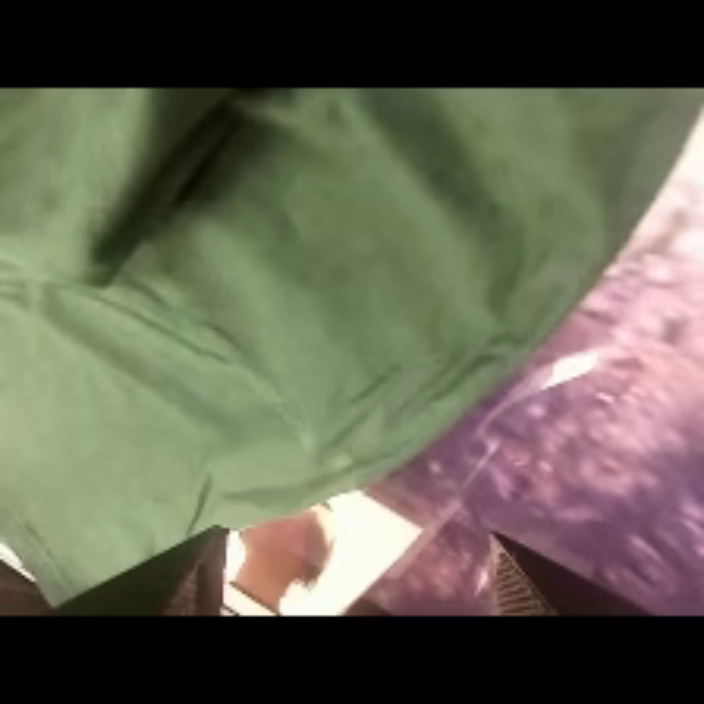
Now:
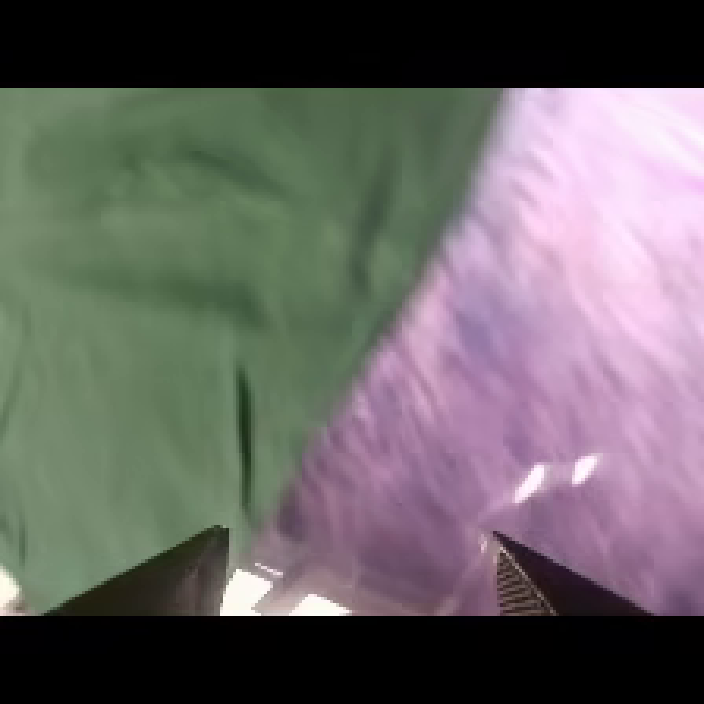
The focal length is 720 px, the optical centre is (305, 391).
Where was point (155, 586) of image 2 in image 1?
on the gripper
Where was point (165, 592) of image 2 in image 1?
on the gripper
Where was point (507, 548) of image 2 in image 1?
on the gripper
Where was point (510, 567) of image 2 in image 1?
on the gripper
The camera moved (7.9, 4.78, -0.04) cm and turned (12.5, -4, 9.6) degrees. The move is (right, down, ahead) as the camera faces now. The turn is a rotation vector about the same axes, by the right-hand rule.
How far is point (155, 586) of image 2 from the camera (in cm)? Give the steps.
In image 1: it moves with the camera, so can't triangulate
Depth by eye ≈ 12.4 cm
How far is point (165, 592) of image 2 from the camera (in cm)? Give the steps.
In image 1: it moves with the camera, so can't triangulate
Depth by eye ≈ 12.5 cm
